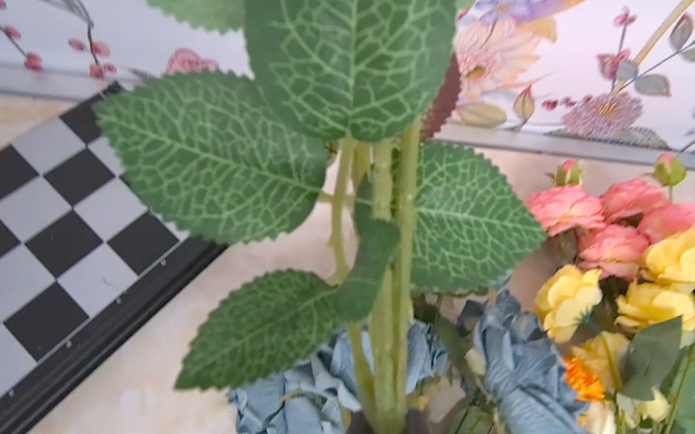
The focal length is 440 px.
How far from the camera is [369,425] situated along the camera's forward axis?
9.0 centimetres

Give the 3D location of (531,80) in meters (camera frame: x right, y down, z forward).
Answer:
(0.191, -0.132, 0.435)

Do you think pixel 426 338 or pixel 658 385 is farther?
pixel 658 385

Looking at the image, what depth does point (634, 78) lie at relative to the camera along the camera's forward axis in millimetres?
428

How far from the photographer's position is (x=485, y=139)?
49.4 cm

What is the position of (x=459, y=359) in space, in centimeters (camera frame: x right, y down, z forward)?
(7.5, 8.7, 29.2)

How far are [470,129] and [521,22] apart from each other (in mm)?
143

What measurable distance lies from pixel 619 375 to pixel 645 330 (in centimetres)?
3.5

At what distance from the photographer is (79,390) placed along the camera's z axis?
335mm

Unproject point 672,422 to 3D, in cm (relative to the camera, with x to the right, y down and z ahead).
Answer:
(23.5, 13.9, 30.9)

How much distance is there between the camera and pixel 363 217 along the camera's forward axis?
83 millimetres

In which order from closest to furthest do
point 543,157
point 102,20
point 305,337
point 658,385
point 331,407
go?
point 305,337, point 331,407, point 658,385, point 102,20, point 543,157

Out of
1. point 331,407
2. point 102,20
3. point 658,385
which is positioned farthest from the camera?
point 102,20

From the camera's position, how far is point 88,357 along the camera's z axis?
0.316m

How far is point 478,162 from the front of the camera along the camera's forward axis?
0.275ft

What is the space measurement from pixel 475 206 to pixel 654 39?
427 mm

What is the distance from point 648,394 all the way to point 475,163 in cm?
29.5

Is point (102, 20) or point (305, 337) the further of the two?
point (102, 20)

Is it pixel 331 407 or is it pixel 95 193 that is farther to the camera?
pixel 95 193

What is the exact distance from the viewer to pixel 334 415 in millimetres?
288

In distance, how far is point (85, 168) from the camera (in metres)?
0.358

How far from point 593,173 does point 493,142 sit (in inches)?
4.73

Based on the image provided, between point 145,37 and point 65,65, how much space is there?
0.314 ft
